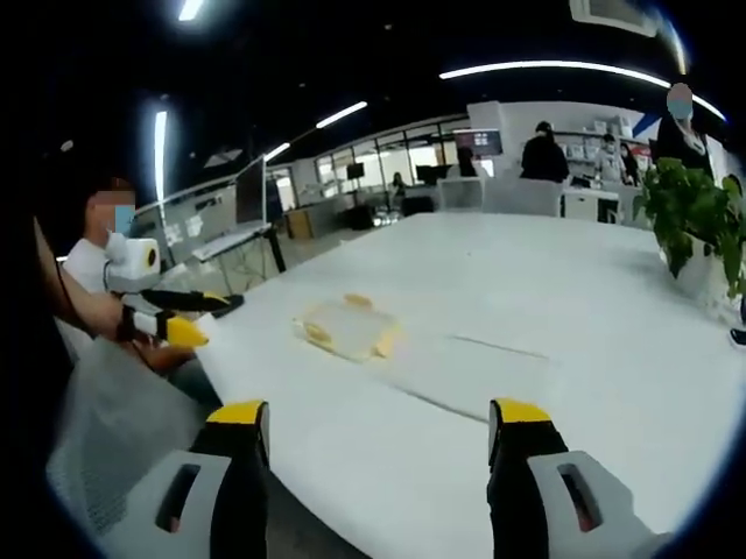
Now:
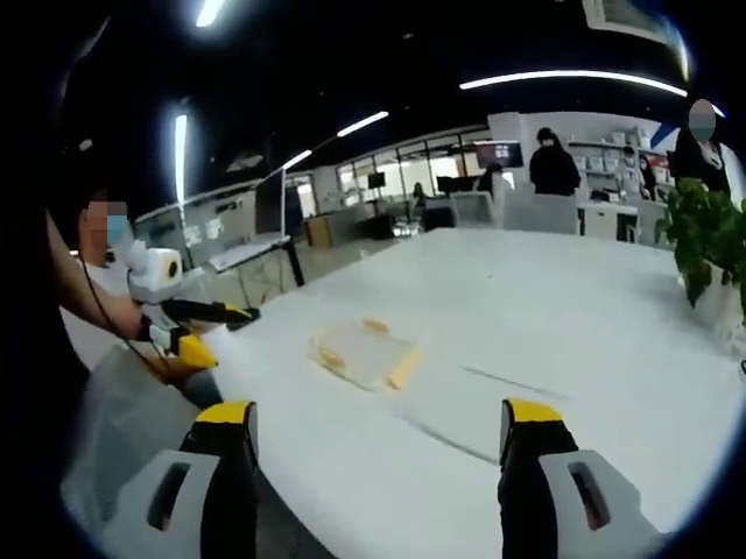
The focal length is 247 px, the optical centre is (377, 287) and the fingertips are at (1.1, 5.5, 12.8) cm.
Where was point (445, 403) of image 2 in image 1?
[432, 369]
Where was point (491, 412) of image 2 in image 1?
[479, 376]
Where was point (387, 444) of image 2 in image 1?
[376, 410]
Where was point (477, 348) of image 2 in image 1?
[460, 318]
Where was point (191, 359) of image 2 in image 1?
[180, 339]
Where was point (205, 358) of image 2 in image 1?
[196, 335]
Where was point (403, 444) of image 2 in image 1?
[393, 409]
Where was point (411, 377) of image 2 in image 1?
[397, 347]
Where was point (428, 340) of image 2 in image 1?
[412, 314]
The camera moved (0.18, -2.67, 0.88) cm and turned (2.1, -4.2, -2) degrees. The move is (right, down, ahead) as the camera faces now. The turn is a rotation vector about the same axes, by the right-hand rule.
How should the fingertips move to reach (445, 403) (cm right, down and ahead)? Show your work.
In image 1: (432, 369)
Lens distortion: too large to triangulate
Estimated depth ~ 25.8 cm
Right of the camera ~ 8.0 cm
Down from the camera ~ 13.6 cm
From the fingertips = (right, down, depth) - fingertips = (8.0, 13.6, 25.8) - (1.1, 5.5, 12.8) = (6.9, 8.1, 13.0) cm
Between the fingers? no
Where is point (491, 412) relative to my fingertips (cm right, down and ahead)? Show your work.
In image 1: (479, 376)
Lens distortion: too large to triangulate
Estimated depth ~ 22.7 cm
Right of the camera ~ 12.6 cm
Down from the camera ~ 13.9 cm
From the fingertips = (right, down, depth) - fingertips = (12.6, 13.9, 22.7) - (1.1, 5.5, 12.8) = (11.5, 8.4, 9.9) cm
Between the fingers? no
